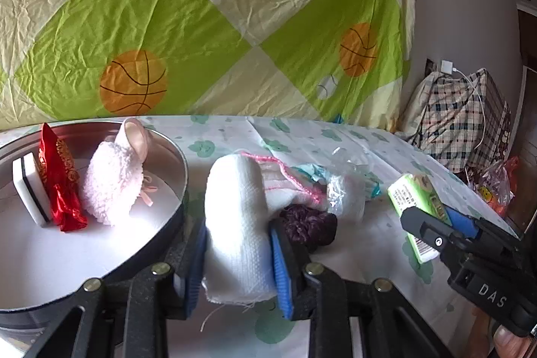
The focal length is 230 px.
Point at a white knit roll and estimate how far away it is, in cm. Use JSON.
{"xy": [239, 274], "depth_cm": 9.4}
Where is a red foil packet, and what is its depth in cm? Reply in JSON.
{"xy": [56, 161], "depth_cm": 17.6}
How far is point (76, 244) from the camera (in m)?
0.163
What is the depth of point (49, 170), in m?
0.168
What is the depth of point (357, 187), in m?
0.221
